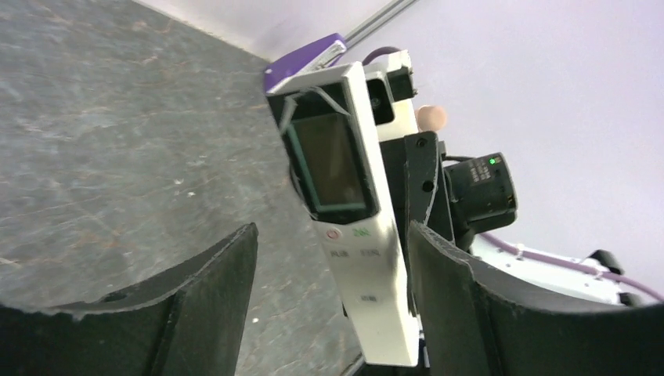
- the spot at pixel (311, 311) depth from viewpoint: 58.9 centimetres
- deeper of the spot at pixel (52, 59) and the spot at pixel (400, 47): the spot at pixel (400, 47)
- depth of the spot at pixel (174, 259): 42.2 centimetres
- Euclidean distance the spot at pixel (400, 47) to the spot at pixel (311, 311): 69.0 centimetres
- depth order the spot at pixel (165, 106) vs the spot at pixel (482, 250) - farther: the spot at pixel (165, 106)
